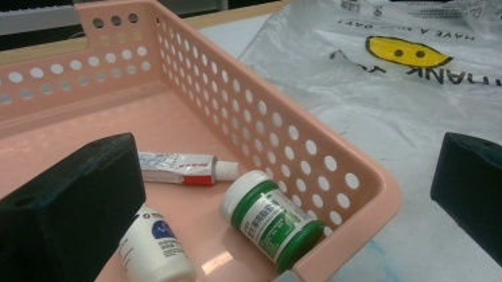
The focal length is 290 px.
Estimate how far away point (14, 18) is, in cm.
22.5
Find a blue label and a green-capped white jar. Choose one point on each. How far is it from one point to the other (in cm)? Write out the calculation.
Blue label: at (156, 258), depth ≈ 14.9 cm
Green-capped white jar: at (273, 222), depth ≈ 16.3 cm
Gap in the image plane ≈ 6.2 cm
Depth gap = 16.3 - 14.9 = 1.4 cm
Total distance = sqrt(gap in the image plane^2 + depth gap^2) = sqrt(6.2^2 + 1.4^2) = 6.4 cm
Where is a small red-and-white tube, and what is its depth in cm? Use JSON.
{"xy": [179, 167], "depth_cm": 21.2}
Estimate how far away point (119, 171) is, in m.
0.072
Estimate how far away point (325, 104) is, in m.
0.312
